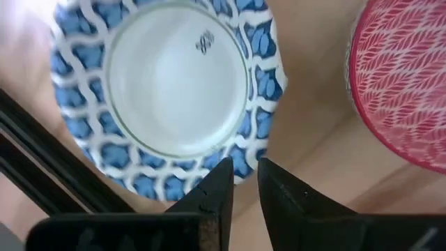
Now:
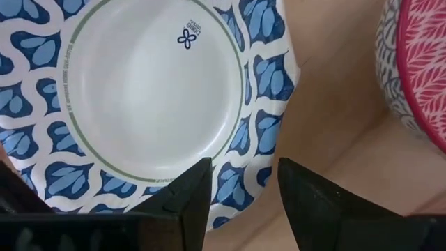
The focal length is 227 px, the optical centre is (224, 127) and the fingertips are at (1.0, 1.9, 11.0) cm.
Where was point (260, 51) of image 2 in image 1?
[259, 63]
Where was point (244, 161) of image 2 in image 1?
[247, 143]
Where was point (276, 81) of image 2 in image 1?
[269, 87]
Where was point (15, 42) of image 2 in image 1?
[74, 51]
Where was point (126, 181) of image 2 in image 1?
[157, 157]
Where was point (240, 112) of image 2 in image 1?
[245, 105]
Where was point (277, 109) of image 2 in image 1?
[270, 108]
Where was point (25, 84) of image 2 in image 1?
[81, 83]
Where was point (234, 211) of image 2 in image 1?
[239, 179]
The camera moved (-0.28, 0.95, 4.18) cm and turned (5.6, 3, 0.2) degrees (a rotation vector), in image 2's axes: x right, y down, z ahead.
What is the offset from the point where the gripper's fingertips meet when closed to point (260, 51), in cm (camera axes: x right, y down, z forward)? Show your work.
Match in image 1: (259, 63)
Lens distortion: small
Corrected for the turn = (259, 63) rotated by (-5.6, -3, -0.2) degrees = (246, 87)
Disparity in y = 87 - 51 = 36 px
Pixels from centre = 87 - 127 = -40 px
Depth = (focal length * move down - pixels from centre * move ahead) / disparity = (227 * 0.95 - (-40) * 4.18) / 36 = (215.65 - (-167.2)) / 36 = 382.85 / 36 = 10.6 cm
Right of the camera = (x - centre x) * depth / focal length = (260 - 224) * 10.6 / 227 = 1.7 cm
Down from the camera = (y - centre y) * depth / focal length = (51 - 127) * 10.6 / 227 = -3.5 cm
Offset = (right, down, depth) - fingertips = (1.7, -3.5, 10.6) - (1.0, 1.9, 11.0) = (0.7, -5.4, -0.4) cm
Between the fingers? no
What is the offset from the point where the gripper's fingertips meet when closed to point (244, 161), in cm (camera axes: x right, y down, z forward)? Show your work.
Match in image 1: (247, 143)
Lens distortion: small, but the point shifts too little to triangulate reliably
Estimated depth: about 11.5 cm
Right of the camera = (x - centre x) * depth / focal length = (244 - 224) * 11.5 / 227 = 1.0 cm
Down from the camera = (y - centre y) * depth / focal length = (161 - 127) * 11.5 / 227 = 1.7 cm
Offset = (right, down, depth) - fingertips = (1.0, 1.7, 11.5) - (1.0, 1.9, 11.0) = (0.0, -0.2, 0.5) cm
Between the fingers? maybe
